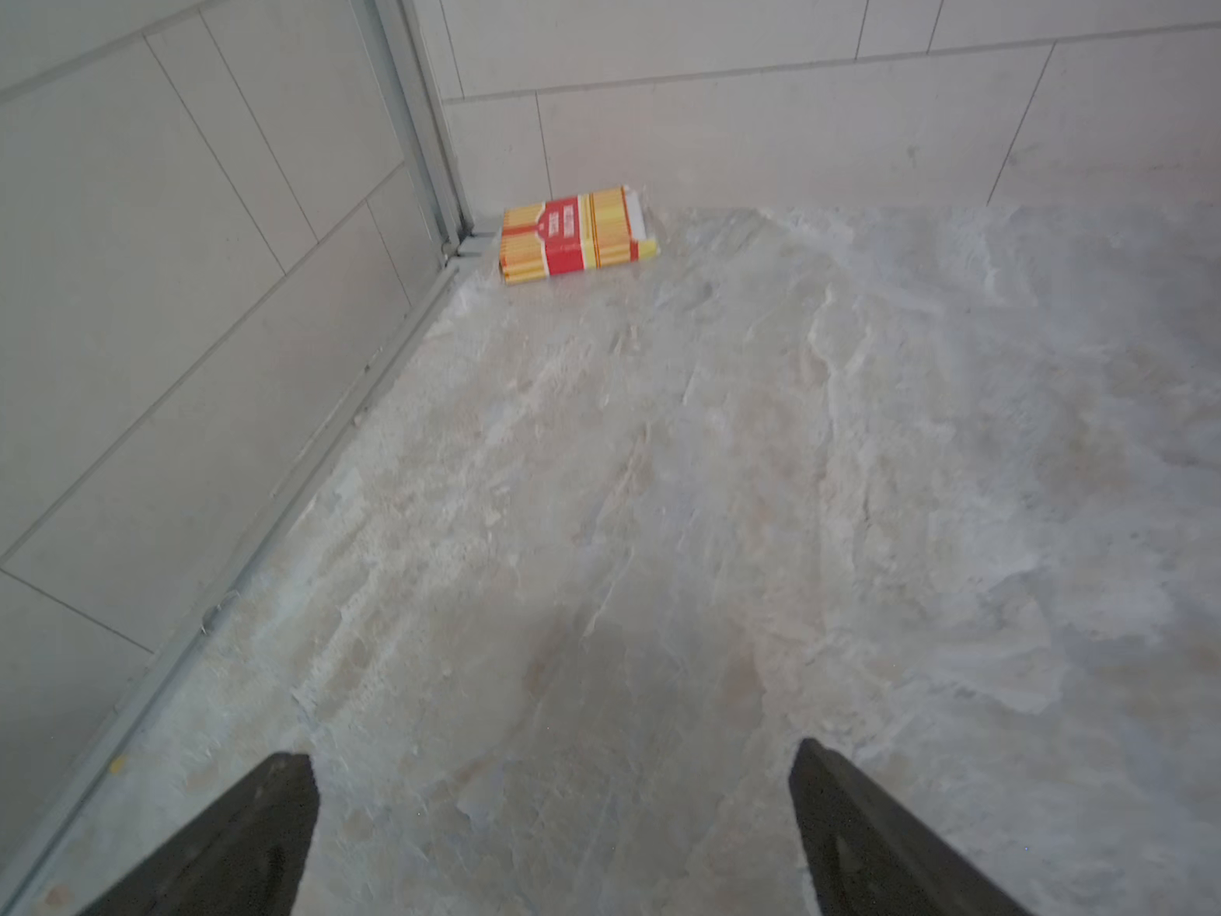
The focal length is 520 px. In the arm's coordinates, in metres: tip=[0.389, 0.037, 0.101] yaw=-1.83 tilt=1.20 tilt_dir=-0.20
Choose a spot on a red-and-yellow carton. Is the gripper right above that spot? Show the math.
Red-and-yellow carton: pixel (575, 235)
Where the gripper would land: (605, 842)
Error right in the image: about -0.002 m
Error up in the image: about 0.322 m
Image right, in the arm's axes = (cos(yaw), sin(yaw)) = (cos(-1.83), sin(-1.83)) = (-0.256, -0.967)
Image up, in the arm's axes = (-sin(yaw), cos(yaw)) = (0.967, -0.256)
Move = error right * image right + error up * image up = -0.002 * (-0.256, -0.967) + 0.322 * (0.967, -0.256) = (0.312, -0.080) m
Target = tip + move = (0.389, 0.037) + (0.312, -0.080) = (0.701, -0.043) m
Distance to move = sqrt(0.312^2 + (-0.080)^2) = 0.322 m
Lined up (within 0.02 m)? 0.322 >= 0.02, so no
